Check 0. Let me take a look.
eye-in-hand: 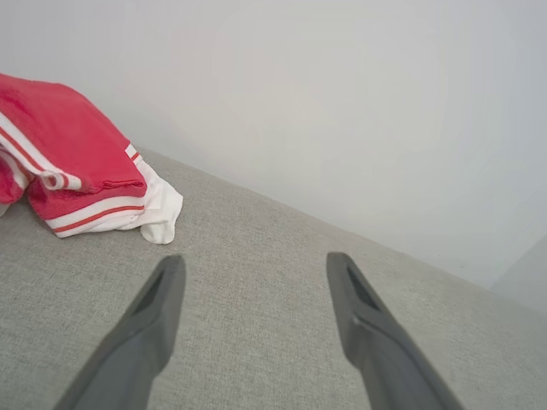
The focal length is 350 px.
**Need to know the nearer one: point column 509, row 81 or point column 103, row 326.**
point column 103, row 326

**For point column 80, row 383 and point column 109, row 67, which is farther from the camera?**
point column 109, row 67

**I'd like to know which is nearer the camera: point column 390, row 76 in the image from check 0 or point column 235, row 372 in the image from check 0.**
point column 235, row 372 in the image from check 0

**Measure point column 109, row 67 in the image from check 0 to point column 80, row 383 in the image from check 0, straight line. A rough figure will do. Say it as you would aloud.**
twenty-one inches

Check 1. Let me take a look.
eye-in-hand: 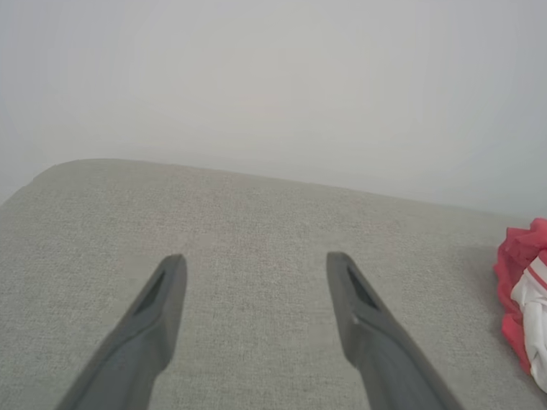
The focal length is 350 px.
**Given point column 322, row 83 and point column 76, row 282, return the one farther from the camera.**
point column 322, row 83

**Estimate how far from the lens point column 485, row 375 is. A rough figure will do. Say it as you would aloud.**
eleven inches

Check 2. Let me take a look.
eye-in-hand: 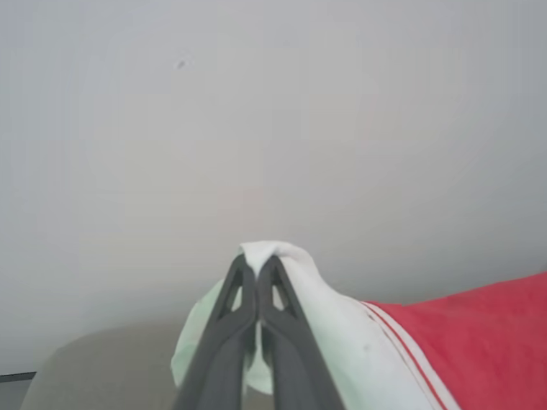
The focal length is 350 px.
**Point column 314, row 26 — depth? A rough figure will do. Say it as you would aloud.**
fifteen inches

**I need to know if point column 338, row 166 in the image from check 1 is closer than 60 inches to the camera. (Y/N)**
Y

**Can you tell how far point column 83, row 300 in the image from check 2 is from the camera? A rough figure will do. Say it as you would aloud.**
twenty-four inches

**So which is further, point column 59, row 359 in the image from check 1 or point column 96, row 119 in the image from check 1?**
point column 96, row 119 in the image from check 1

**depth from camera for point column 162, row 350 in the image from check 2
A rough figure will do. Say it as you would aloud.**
nineteen inches

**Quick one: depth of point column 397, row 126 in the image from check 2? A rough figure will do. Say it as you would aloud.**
eighteen inches

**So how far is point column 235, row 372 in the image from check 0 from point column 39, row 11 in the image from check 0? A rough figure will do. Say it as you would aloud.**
twenty-one inches

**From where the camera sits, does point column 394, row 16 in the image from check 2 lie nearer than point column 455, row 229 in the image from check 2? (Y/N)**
Y

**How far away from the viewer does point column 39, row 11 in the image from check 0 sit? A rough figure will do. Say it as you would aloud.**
eighteen inches

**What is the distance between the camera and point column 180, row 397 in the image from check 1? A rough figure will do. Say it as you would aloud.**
nine inches

